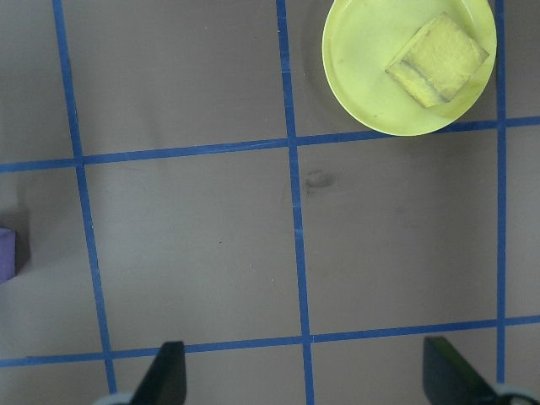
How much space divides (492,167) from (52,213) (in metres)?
0.506

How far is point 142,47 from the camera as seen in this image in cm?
42.3

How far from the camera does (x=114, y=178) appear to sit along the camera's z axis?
1.452 feet

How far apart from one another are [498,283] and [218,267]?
13.10 inches

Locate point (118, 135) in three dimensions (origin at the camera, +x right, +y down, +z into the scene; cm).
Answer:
(-17.3, -7.4, 43.6)

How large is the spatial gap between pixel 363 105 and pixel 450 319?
0.277m

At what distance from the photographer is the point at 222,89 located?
429mm

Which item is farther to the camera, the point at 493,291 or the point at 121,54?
the point at 493,291

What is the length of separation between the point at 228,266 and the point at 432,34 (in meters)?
0.322

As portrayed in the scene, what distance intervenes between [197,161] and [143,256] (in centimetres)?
12.9

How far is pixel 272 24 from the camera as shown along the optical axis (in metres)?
0.420

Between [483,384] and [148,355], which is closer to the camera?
[483,384]

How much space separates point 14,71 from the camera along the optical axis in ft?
1.395

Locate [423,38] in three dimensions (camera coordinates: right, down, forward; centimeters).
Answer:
(14.0, -15.2, 36.3)

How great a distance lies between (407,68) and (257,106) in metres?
0.158

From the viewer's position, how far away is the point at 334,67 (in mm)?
421

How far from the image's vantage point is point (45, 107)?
0.431 metres

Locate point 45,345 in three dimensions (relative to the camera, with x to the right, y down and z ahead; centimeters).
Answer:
(-27.7, 17.4, 47.2)

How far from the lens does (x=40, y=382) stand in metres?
0.479

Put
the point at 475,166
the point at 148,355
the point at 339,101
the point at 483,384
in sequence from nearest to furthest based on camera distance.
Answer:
1. the point at 483,384
2. the point at 339,101
3. the point at 475,166
4. the point at 148,355

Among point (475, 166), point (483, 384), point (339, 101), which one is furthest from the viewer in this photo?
point (475, 166)

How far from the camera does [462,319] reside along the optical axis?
470 millimetres

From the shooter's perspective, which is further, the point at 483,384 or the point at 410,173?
the point at 410,173
